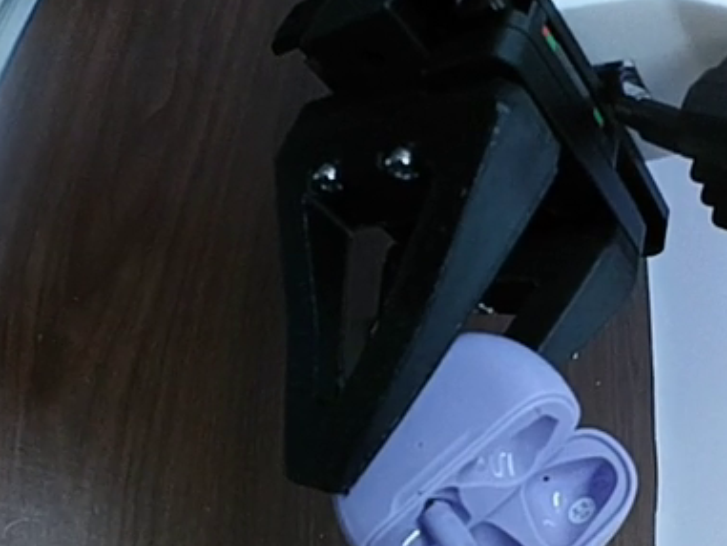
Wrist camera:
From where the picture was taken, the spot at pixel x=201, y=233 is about 36.9 cm away.
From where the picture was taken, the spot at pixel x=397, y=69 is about 12.6 cm away.
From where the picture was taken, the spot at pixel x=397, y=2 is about 11.6 cm away.
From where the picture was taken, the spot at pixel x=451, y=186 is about 11.0 cm away.
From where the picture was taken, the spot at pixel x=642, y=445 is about 65.1 cm away.
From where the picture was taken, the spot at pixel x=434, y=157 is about 11.4 cm away.
